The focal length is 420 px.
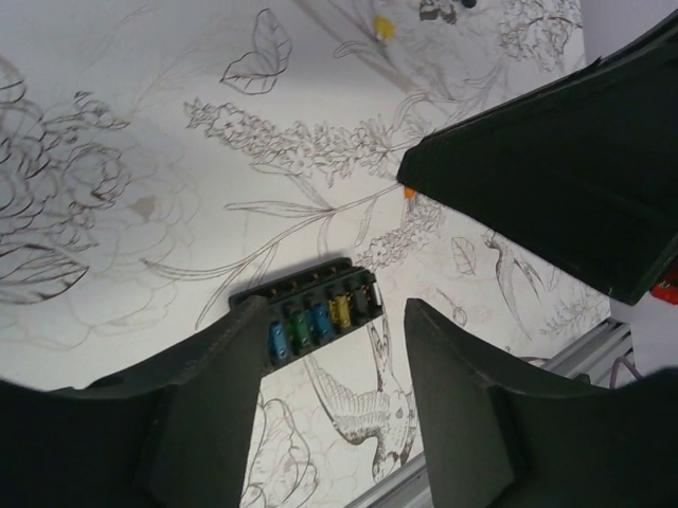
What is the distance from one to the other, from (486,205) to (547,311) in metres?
0.436

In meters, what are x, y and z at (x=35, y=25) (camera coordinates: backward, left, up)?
(-0.190, 0.141, 0.106)

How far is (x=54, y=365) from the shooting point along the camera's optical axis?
19.0 centimetres

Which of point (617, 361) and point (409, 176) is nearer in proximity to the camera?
point (409, 176)

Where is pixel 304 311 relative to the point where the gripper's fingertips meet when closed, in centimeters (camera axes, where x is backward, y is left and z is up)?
(-9.4, 1.4, -1.5)

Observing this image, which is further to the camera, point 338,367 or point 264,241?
point 338,367

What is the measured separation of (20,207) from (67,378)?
81mm

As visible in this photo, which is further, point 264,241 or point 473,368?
point 264,241

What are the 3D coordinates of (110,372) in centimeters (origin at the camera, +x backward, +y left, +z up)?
(-20.5, 11.4, -5.8)

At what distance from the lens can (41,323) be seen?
7.40 inches

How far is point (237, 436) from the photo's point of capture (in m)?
0.094

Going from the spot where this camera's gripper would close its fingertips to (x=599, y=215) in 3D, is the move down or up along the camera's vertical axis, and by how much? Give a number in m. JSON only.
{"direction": "up", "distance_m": 0.029}

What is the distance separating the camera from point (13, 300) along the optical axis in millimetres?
182

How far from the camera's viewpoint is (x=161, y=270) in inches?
8.75

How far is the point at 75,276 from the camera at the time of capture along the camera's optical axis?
0.197 metres

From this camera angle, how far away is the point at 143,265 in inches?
8.53

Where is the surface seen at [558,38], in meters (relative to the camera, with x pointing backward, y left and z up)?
(-0.560, -0.299, 0.296)

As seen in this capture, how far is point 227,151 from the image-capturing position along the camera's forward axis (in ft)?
0.816

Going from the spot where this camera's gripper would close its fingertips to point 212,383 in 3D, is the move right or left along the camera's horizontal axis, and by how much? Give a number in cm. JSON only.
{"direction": "left", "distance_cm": 1.7}

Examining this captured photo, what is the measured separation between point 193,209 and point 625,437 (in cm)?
22.9

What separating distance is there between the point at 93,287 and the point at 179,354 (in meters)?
0.140

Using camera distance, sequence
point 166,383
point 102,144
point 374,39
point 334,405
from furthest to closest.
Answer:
1. point 374,39
2. point 334,405
3. point 102,144
4. point 166,383

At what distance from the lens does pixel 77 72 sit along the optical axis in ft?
0.657

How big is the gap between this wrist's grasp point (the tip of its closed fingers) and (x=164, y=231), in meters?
0.119

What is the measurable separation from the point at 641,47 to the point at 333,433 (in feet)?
0.883

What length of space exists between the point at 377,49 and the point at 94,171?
0.236 m

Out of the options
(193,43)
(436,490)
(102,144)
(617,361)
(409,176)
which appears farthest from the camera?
(617,361)
